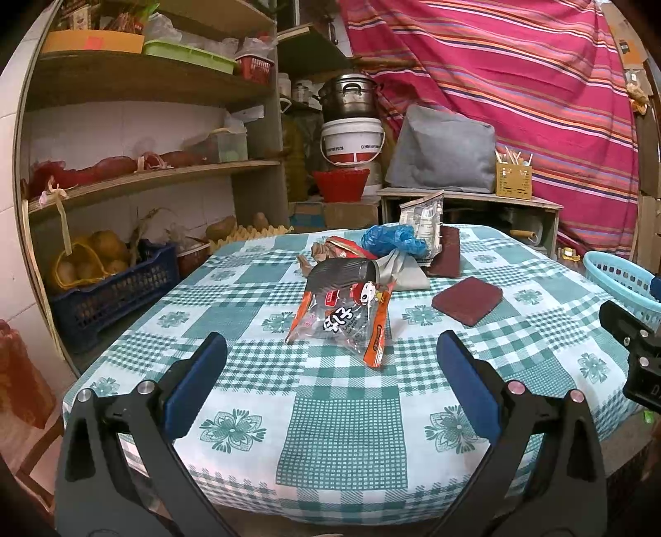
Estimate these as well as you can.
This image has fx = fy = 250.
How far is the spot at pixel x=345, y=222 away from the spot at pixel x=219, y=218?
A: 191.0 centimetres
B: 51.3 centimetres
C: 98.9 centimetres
B
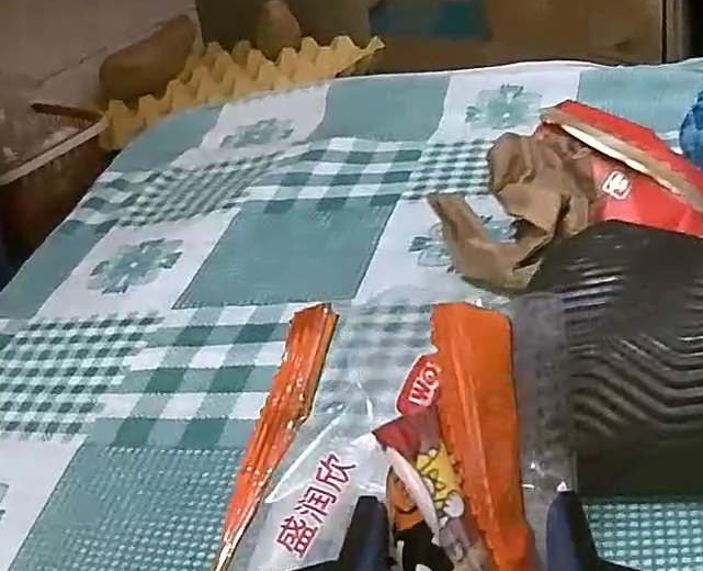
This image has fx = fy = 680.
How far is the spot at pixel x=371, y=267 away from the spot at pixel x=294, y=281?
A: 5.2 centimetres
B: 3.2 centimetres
B
